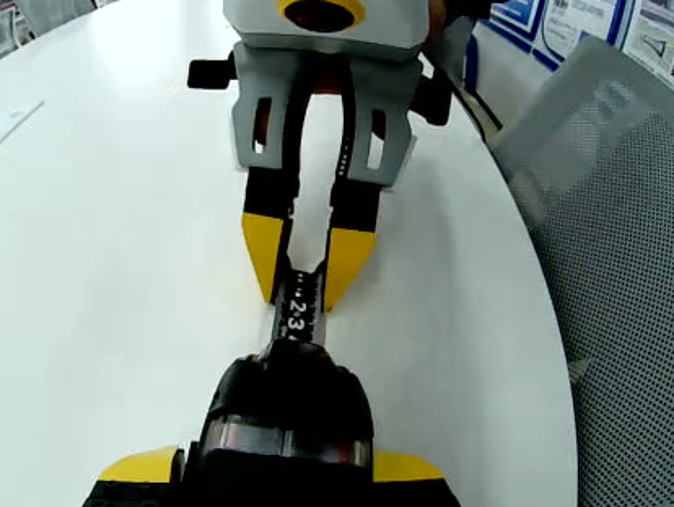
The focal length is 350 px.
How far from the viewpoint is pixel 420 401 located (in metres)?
0.164

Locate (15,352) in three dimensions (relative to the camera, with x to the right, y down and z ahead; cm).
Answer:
(-18.3, 5.4, 12.8)

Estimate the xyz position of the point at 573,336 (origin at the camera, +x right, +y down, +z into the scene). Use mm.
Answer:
(199, 62, 231)

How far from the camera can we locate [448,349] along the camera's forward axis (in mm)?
187

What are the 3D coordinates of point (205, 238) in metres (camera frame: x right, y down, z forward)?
(-0.082, -0.010, 0.205)

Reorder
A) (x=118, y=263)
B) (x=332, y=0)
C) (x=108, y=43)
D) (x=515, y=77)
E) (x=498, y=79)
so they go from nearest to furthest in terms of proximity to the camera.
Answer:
(x=332, y=0)
(x=118, y=263)
(x=108, y=43)
(x=515, y=77)
(x=498, y=79)

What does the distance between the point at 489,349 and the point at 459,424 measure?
53 millimetres

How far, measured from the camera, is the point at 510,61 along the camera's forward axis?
184.3cm

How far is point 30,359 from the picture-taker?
0.425 ft

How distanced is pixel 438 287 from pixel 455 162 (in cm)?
16.0

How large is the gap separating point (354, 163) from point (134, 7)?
122.2 cm

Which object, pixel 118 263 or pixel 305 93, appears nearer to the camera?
pixel 305 93

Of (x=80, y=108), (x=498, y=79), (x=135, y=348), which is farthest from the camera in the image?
(x=498, y=79)

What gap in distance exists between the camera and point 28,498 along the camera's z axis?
0.273ft

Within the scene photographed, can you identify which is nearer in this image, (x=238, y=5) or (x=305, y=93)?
(x=238, y=5)

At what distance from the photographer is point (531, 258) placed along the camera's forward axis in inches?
9.91

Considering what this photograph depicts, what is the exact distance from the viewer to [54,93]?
0.333m

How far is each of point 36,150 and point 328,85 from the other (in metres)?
0.310

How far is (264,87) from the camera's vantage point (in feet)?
0.479

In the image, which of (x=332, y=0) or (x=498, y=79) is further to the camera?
(x=498, y=79)

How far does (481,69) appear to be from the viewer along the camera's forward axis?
7.265 ft

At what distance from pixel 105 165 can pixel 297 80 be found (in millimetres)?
199

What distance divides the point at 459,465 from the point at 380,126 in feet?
0.563
